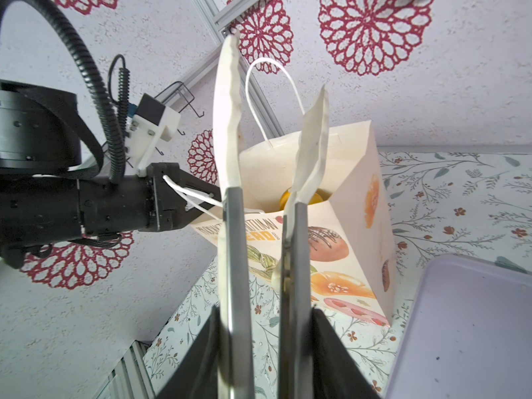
<question>how far do my fingers have to go to hit the lilac tray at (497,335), each way</question>
<answer>282 mm to the right, then 180 mm down, then 106 mm forward</answer>
